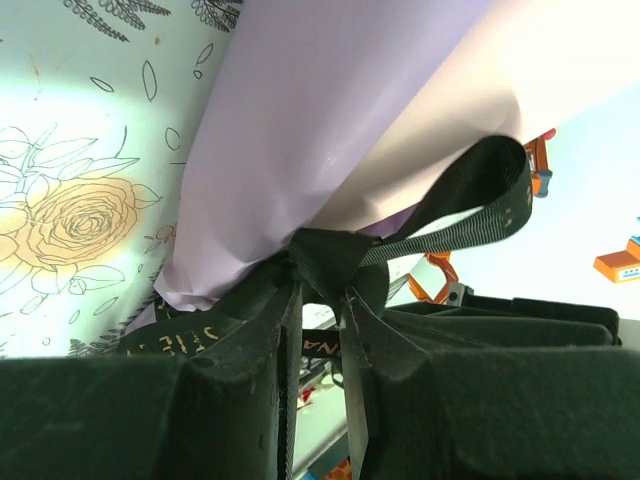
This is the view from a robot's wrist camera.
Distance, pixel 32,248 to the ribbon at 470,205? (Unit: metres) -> That's roughly 0.152 m.
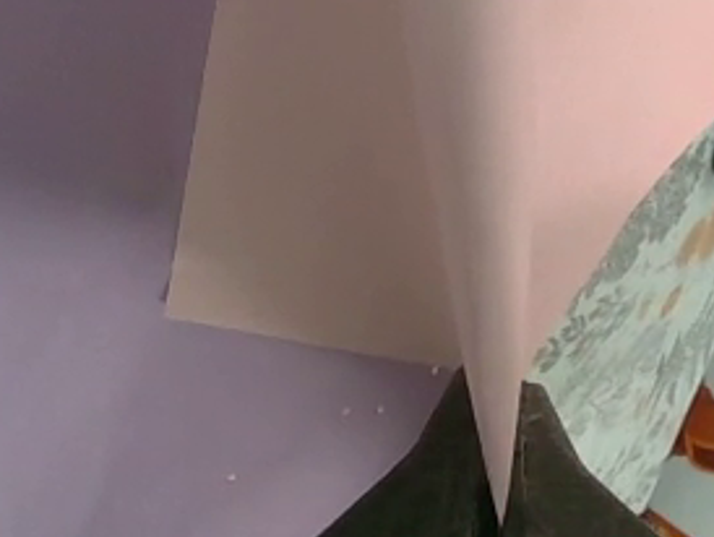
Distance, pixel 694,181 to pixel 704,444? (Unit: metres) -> That's roughly 0.364 m.
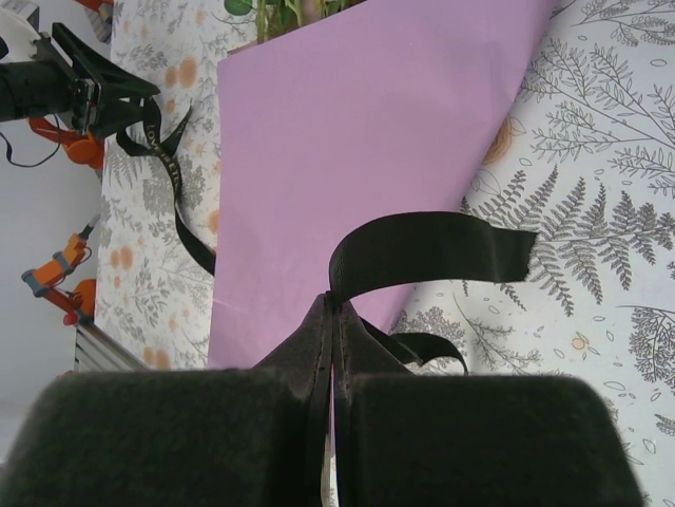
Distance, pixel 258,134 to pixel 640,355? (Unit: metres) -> That's roughly 0.343 m.
